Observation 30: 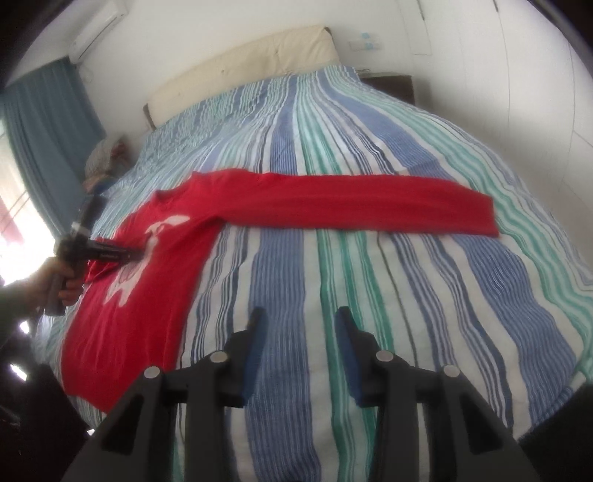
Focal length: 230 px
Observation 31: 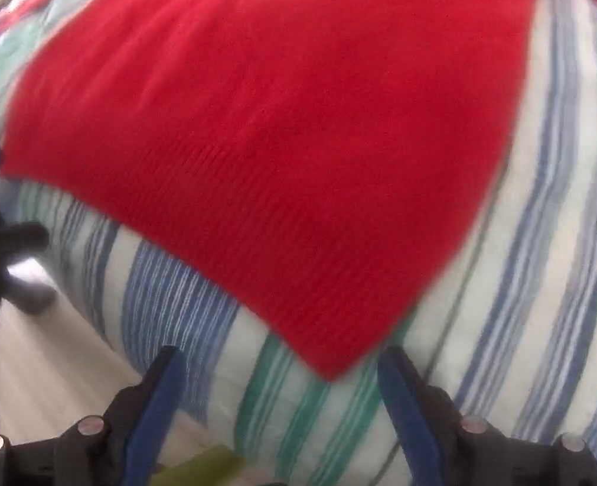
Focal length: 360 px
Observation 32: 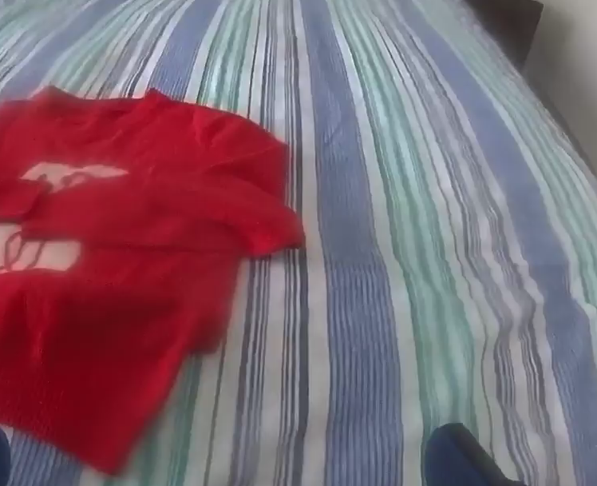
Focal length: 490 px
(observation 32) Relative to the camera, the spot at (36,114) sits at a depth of 19.0 inches.
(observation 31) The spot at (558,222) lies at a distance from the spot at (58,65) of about 12.5 inches.
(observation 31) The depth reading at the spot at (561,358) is 3.8 inches.
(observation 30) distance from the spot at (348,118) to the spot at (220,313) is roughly 18.7 inches
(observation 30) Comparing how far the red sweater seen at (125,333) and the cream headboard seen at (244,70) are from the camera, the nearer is the red sweater.
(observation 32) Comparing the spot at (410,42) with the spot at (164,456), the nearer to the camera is the spot at (164,456).
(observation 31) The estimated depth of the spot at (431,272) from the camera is 4.6 inches.
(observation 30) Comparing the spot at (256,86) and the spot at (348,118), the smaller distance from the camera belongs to the spot at (348,118).
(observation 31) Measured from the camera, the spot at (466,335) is 4.3 inches away.
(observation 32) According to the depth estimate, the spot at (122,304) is 11.7 inches from the camera.
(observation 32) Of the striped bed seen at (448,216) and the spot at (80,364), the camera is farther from the striped bed seen at (448,216).
